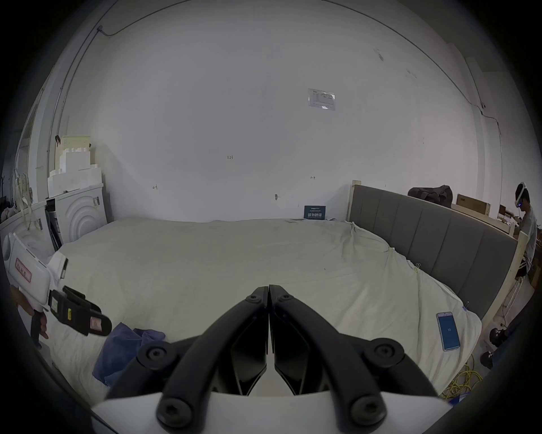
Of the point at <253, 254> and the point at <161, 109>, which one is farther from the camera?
the point at <161, 109>
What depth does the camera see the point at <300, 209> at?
approximately 122 centimetres
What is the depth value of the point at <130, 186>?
approximately 104 centimetres
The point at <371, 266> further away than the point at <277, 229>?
no
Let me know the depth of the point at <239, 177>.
approximately 112 centimetres
